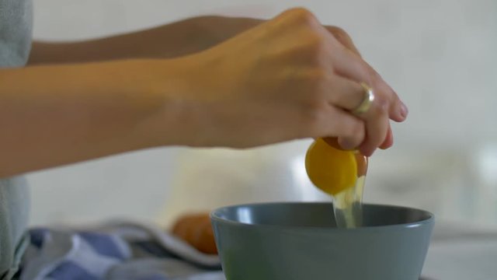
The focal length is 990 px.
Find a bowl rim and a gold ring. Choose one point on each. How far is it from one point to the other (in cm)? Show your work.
Bowl rim: at (321, 228), depth ≈ 65.8 cm
Gold ring: at (365, 100), depth ≈ 65.5 cm
Difference in the image plane ≈ 8.9 cm
Depth difference = 65.8 - 65.5 = 0.3 cm
Distance = √(difference in the image plane² + depth difference²) = √(8.9² + 0.3²) = 8.9 cm
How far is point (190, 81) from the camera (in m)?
0.620
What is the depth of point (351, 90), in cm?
64.2
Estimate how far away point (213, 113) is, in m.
0.619
